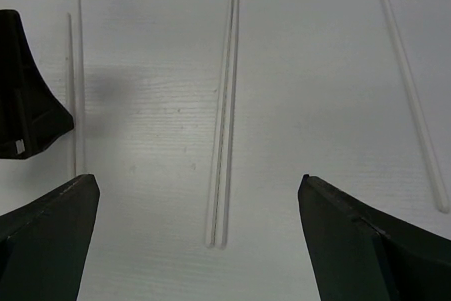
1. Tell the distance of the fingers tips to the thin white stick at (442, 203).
roughly 22.8 cm
